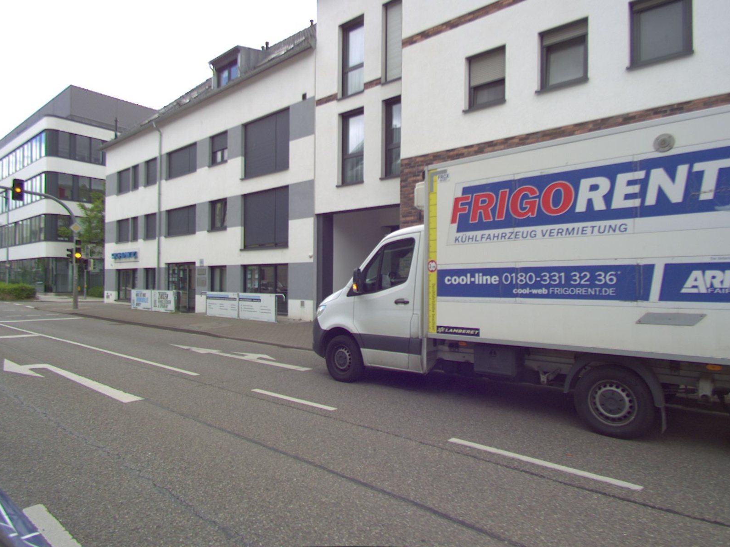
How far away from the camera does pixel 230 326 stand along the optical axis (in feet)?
47.4

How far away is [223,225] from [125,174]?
10602 mm

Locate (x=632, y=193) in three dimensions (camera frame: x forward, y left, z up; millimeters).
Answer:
(4330, -2501, 733)

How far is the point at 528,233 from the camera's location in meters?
4.94

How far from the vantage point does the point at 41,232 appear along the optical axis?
1595 inches

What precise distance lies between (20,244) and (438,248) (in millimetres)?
52860

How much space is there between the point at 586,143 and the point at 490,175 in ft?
3.35

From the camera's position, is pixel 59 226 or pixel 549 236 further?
pixel 59 226

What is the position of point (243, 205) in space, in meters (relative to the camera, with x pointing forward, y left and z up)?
(18.12, 4.86, 2.64)

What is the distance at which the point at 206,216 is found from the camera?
774 inches

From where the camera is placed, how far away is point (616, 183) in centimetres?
441

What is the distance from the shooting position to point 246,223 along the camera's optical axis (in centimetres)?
1791

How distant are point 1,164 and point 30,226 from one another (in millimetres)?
14493

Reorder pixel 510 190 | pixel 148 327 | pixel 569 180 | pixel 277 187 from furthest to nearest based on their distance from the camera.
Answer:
pixel 277 187, pixel 148 327, pixel 510 190, pixel 569 180

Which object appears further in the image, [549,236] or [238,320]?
[238,320]

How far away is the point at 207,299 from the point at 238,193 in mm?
4827

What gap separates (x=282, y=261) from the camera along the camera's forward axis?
53.4 feet

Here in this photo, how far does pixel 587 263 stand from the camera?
15.0 feet

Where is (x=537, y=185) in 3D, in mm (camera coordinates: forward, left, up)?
(4883, -1827, 904)

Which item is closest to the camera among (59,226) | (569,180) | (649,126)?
(649,126)

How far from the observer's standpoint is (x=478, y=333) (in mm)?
5243

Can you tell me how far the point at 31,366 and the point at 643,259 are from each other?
906cm

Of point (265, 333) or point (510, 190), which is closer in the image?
point (510, 190)
